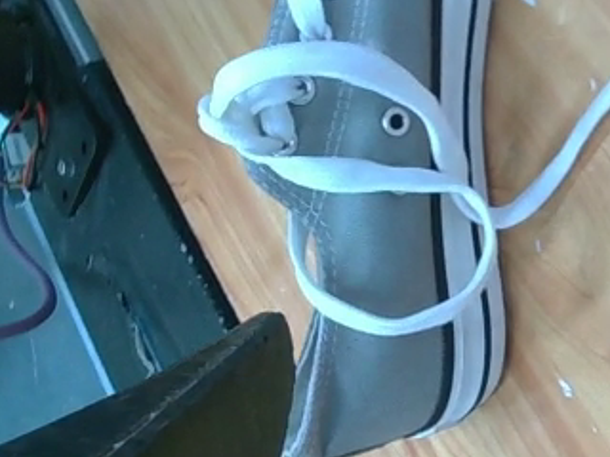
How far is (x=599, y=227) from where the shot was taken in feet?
0.779

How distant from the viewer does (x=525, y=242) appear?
261 mm

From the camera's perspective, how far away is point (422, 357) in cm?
25.0

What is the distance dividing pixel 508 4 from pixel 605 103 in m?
0.051

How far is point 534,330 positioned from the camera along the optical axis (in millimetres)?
261

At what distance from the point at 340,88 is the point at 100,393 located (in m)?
0.332

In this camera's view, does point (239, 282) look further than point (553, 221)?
Yes

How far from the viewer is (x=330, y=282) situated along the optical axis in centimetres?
24.2

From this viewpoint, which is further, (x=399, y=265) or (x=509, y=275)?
(x=509, y=275)

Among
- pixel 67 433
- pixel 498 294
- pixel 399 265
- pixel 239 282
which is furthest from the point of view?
pixel 239 282

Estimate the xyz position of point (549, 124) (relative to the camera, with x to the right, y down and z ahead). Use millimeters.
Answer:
(77, -33, 249)

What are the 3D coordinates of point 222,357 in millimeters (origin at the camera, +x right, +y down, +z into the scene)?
(-12, 20, 131)

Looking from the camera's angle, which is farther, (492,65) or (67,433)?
(492,65)

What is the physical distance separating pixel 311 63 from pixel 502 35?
7.7 cm

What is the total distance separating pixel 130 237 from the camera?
1.561 ft

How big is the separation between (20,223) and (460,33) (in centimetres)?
41.1

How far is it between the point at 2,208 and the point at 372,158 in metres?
0.414

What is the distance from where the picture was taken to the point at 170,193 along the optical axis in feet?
1.476

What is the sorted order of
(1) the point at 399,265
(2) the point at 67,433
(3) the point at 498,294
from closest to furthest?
(2) the point at 67,433
(1) the point at 399,265
(3) the point at 498,294

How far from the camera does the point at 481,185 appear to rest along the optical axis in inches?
10.45

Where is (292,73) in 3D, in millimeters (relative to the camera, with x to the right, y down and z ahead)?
(-2, -41, 223)

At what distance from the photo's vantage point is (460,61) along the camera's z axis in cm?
25.4

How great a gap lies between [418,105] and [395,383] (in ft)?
0.278
